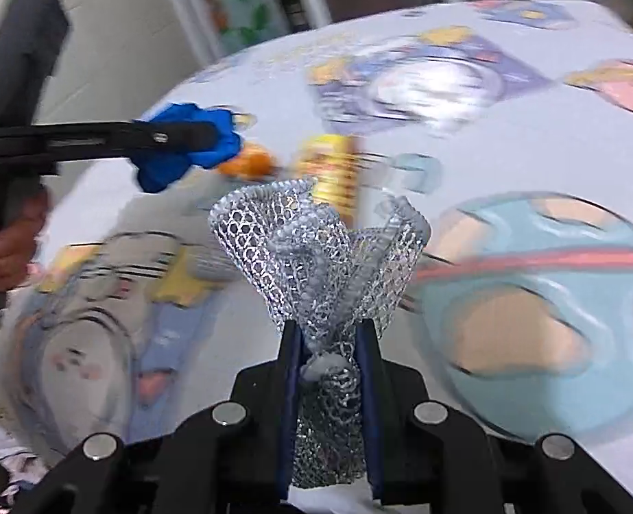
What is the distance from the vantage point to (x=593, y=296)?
20.1 cm

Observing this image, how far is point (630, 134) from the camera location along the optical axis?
0.278 metres

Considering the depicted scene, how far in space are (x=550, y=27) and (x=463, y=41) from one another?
143 millimetres

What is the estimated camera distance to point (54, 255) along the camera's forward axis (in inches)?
16.88

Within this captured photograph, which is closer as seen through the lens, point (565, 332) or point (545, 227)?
point (565, 332)

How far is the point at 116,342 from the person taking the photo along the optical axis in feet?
0.985

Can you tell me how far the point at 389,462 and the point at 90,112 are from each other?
166.3cm

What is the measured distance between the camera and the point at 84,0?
1274 mm

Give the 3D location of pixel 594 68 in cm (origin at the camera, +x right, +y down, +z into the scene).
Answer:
(31.6, -20.9, 36.8)

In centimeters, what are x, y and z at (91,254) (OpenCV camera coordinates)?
(-23.9, 0.1, 40.4)

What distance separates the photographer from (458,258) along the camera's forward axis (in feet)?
0.842

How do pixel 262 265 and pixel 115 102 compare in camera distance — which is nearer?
pixel 262 265

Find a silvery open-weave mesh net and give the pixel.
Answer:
[320, 259]

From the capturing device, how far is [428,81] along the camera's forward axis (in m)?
0.448

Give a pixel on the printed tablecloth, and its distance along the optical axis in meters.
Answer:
(568, 136), 0.305 meters

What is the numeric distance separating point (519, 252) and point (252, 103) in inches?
16.94

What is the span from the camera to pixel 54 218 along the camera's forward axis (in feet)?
1.654

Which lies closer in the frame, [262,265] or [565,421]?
[262,265]

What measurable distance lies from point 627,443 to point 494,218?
0.173 metres
